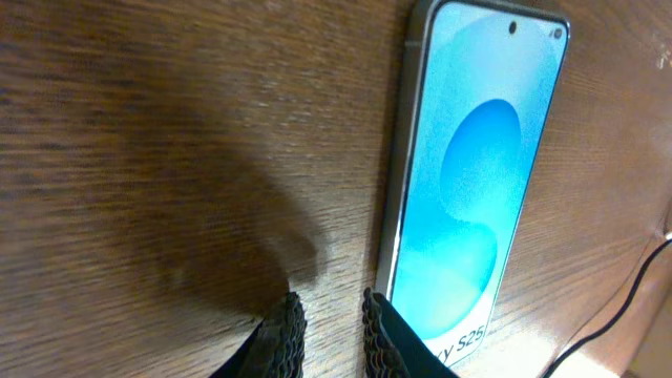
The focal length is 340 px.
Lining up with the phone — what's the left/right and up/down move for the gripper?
1.7 in right; 2.6 in up

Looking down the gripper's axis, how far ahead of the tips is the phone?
~1.2 in

